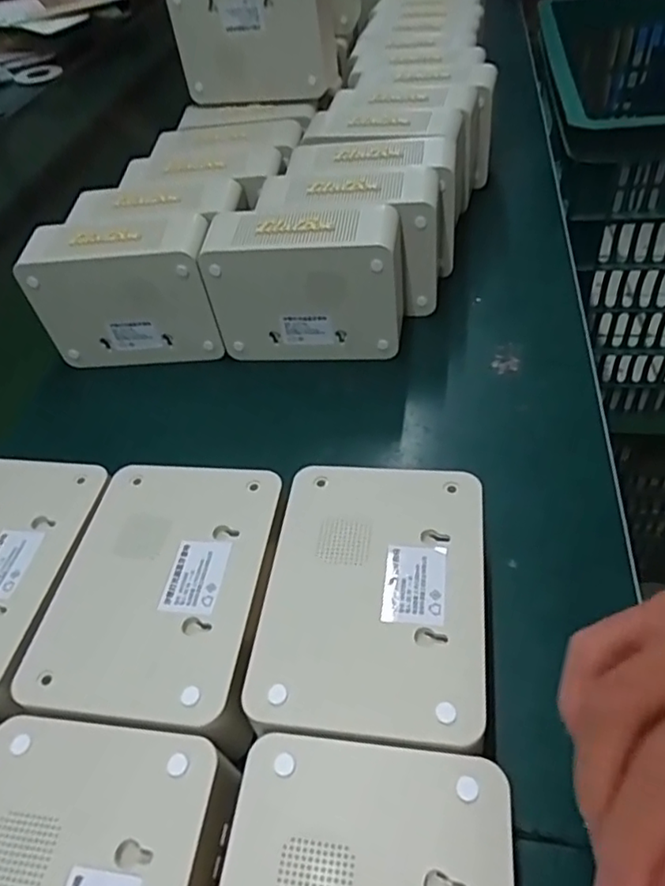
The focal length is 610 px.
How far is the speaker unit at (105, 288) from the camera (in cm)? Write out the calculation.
Edges: (17, 282), (203, 284)
Physical size ~ 15.0 cm
Size in pixels = sqrt((203 - 17)**2 + (284 - 282)**2) = 186 px
Distance = focal length * physical size / size in pixels = 610 * 15.0 / 186 = 49.2 cm
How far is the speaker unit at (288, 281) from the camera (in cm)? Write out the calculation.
Edges: (202, 278), (402, 278)
Physical size ~ 15.4 cm
Size in pixels = 402 - 202 = 200 px
Distance = focal length * physical size / size in pixels = 610 * 15.4 / 200 = 47.0 cm
